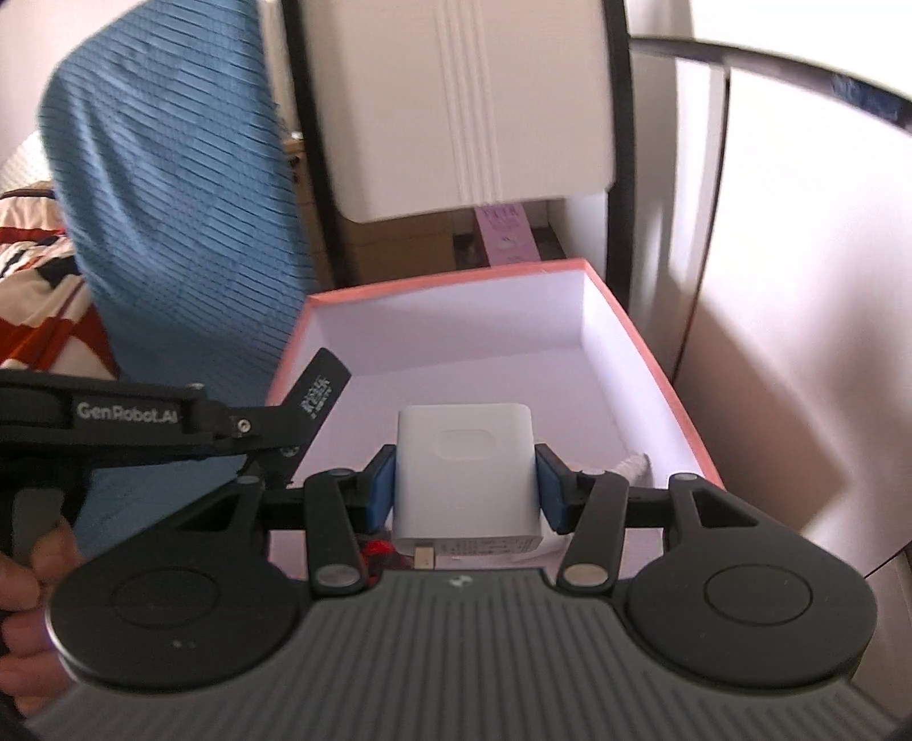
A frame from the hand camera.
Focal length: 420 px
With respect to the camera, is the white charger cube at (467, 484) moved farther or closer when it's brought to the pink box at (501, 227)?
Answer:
farther
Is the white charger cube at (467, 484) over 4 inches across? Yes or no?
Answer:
no
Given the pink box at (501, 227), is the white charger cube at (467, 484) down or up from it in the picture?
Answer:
down
